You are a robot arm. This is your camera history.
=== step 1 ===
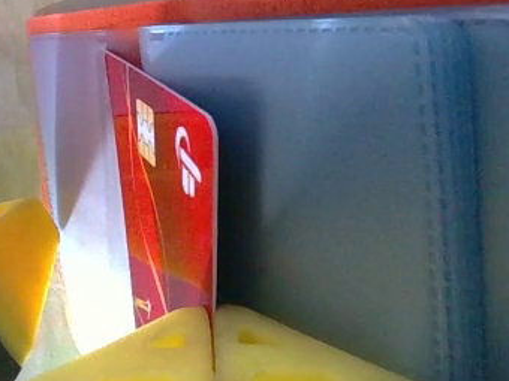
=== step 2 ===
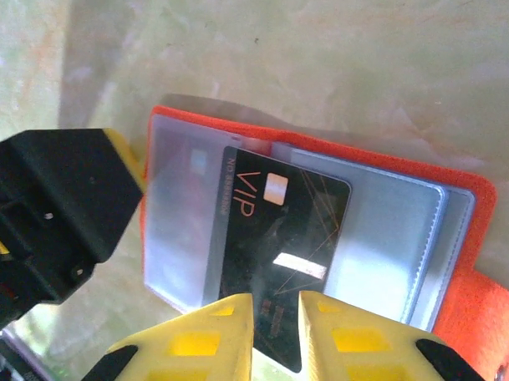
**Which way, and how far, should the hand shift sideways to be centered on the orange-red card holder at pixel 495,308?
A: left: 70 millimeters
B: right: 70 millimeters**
B: right: 70 millimeters

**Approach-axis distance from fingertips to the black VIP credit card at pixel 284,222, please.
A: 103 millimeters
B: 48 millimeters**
B: 48 millimeters

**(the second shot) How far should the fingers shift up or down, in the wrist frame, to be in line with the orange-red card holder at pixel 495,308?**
down: 8 millimeters

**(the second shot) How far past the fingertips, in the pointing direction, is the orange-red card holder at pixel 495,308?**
7 millimeters

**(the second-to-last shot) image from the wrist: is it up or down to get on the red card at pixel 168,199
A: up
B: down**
A: up

